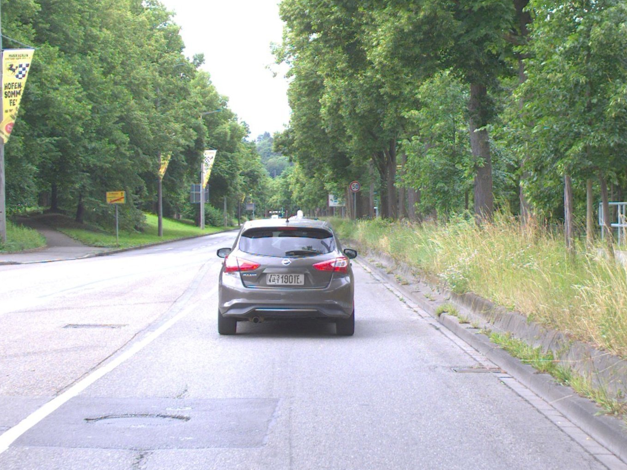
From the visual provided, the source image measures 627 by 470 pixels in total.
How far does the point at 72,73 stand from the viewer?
64.8 m

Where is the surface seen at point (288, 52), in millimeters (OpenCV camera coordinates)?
(-1019, -7469, 65551)

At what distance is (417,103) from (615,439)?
43610 mm

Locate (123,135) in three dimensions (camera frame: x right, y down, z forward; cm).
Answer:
(-956, -497, 8007)

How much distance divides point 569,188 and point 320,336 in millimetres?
7790

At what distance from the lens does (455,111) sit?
48.4 meters

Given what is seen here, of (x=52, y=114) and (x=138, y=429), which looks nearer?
(x=138, y=429)

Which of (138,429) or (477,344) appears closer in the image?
(138,429)

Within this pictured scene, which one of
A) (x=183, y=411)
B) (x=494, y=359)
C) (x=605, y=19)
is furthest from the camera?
(x=605, y=19)

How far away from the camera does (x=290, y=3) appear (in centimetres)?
4150

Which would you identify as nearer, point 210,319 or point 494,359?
point 494,359

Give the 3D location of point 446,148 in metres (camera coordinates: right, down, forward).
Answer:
(4.70, -3.06, 56.12)

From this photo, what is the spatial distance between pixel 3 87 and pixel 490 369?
48.0 meters

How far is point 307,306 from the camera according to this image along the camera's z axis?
19.3 meters

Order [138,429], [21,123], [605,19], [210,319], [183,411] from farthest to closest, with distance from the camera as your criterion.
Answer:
1. [21,123]
2. [605,19]
3. [210,319]
4. [183,411]
5. [138,429]

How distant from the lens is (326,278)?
19512 mm

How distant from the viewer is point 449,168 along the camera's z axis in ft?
158

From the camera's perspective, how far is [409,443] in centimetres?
1086

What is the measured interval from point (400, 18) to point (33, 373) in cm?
2343

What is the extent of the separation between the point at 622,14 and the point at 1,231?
133 feet

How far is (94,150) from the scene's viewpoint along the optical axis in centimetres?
7716

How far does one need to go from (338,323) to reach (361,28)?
21993 mm

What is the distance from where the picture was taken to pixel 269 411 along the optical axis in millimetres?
12456
